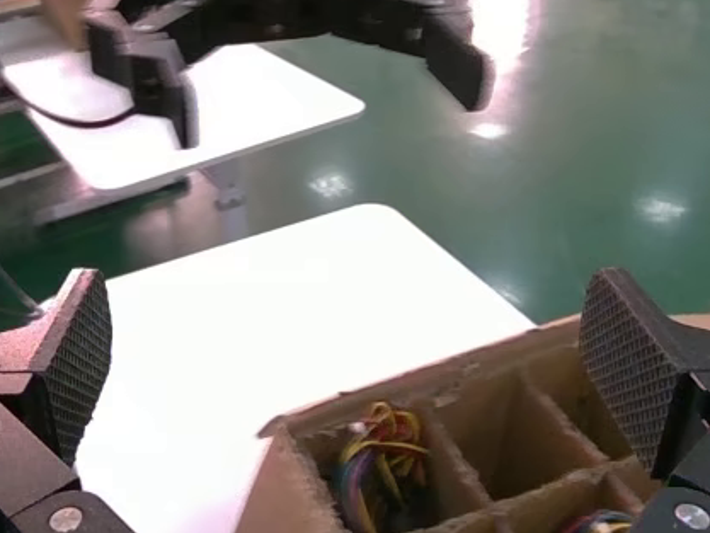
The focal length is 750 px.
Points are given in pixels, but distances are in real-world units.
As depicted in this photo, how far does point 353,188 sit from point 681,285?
1075 mm

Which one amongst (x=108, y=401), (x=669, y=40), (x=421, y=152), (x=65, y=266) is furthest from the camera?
(x=669, y=40)

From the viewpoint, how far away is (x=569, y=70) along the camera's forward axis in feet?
11.348

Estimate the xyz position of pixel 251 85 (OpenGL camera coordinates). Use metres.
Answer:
(-0.236, 0.406, -1.648)

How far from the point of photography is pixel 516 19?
157.89 inches

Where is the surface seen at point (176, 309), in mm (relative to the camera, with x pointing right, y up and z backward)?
(-246, -58, -1000)

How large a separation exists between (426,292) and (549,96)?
2424 mm

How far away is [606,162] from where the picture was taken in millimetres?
2764

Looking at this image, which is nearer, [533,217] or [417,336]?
[417,336]

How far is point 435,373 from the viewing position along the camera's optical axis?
1.732 ft

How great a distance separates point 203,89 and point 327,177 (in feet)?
3.450

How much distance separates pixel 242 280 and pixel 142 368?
0.703 feet

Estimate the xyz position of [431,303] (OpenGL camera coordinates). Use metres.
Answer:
(0.101, -0.050, -1.021)

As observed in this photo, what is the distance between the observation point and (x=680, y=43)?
12.282ft

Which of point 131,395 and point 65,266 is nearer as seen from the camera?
point 131,395

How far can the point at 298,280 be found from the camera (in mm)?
1064

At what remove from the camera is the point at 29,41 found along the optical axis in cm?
198.6

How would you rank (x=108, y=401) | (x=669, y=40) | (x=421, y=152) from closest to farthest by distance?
(x=108, y=401) → (x=421, y=152) → (x=669, y=40)

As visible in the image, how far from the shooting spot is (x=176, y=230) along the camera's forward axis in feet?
7.634

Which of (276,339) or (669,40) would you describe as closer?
(276,339)

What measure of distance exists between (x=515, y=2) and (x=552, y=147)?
5.813 ft

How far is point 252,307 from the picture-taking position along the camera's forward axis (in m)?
1.009

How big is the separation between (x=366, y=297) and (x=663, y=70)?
2.933 metres
